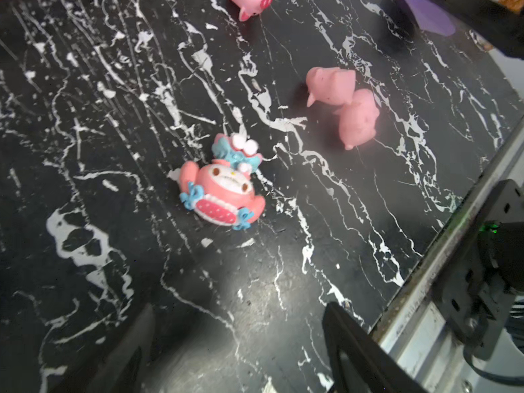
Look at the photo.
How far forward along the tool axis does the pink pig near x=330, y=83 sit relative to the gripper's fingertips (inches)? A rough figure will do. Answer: 6
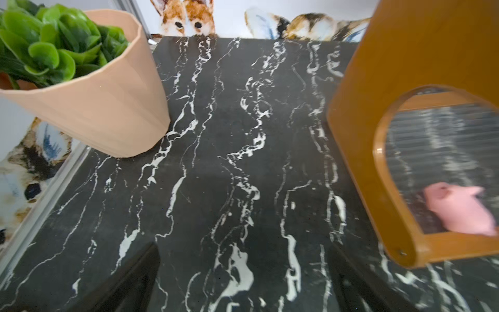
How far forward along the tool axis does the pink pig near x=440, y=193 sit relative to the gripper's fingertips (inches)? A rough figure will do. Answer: 3
